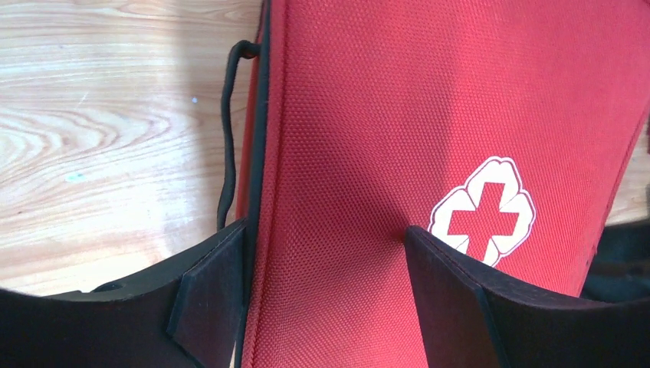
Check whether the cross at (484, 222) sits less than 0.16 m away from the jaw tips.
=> Yes.
